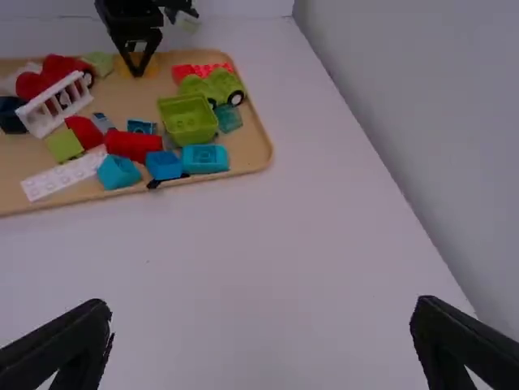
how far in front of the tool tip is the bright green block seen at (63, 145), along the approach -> 29.0 centimetres
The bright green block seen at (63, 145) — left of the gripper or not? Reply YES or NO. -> YES
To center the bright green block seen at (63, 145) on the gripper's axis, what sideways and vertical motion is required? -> left 23.4 centimetres, down 3.3 centimetres
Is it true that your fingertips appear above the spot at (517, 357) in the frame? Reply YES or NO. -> YES
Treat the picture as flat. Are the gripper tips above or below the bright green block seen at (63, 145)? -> below
